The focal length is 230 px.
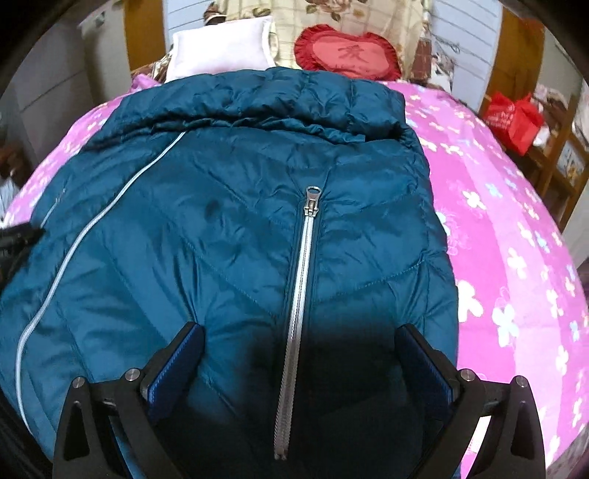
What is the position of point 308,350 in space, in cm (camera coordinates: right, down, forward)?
(0.6, 4.1, 9.8)

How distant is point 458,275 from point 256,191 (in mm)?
168

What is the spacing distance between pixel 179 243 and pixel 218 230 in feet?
0.08

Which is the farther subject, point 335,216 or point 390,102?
point 390,102

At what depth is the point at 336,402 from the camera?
85 mm

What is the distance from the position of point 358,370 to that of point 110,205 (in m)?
0.21

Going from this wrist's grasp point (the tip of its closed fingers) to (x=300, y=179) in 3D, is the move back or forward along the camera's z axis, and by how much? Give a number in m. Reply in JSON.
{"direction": "forward", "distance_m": 0.029}

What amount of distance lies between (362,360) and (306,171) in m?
0.14

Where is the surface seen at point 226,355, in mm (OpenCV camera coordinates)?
(-32, 43, 94)

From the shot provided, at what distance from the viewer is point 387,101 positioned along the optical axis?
0.740ft

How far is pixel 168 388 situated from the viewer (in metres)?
0.06

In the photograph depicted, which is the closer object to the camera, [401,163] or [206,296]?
[206,296]

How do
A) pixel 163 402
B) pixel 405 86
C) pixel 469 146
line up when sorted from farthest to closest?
pixel 405 86 → pixel 469 146 → pixel 163 402

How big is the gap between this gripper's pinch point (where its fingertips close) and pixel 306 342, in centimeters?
3.0

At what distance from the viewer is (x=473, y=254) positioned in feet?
0.53

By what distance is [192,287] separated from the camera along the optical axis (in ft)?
0.35

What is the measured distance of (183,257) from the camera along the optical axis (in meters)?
0.11

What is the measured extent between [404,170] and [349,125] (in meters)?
0.09

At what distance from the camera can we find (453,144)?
0.32m

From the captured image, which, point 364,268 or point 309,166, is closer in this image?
point 364,268

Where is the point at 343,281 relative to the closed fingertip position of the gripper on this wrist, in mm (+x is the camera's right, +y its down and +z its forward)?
(23, -26, -13)

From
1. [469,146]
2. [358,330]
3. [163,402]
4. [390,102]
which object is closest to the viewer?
[163,402]

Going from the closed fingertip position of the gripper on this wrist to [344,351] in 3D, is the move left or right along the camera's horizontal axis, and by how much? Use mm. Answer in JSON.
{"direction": "right", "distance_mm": 21}

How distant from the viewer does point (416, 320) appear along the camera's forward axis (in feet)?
0.33

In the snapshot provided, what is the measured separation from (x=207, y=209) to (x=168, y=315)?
2.79 inches

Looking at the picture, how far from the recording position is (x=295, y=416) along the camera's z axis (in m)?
0.08

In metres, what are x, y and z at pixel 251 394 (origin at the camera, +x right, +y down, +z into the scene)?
(-0.020, 0.059, 0.086)
